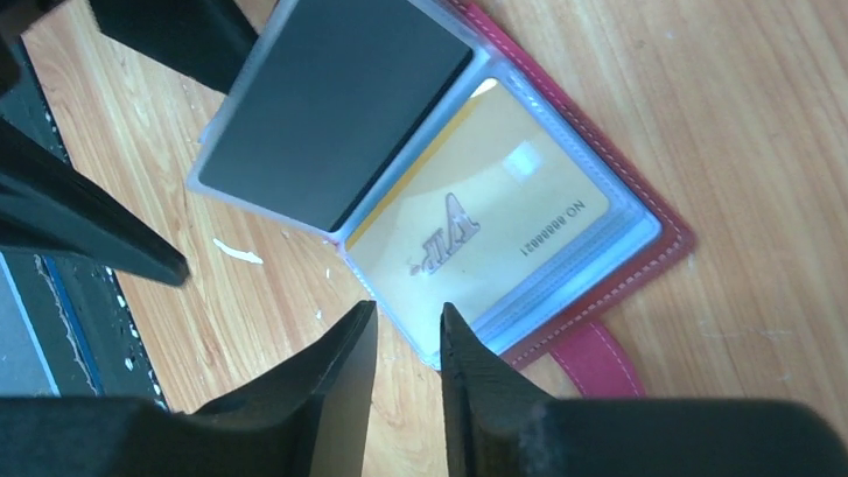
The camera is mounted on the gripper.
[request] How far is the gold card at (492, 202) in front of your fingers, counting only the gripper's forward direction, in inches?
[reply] 1.3 inches along the approach axis.
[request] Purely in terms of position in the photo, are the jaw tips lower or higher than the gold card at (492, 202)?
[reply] The jaw tips are lower in the photo.
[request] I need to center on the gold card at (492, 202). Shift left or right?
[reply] Right, judging by the image.
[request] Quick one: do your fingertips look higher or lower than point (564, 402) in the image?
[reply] The fingertips are higher in the image.
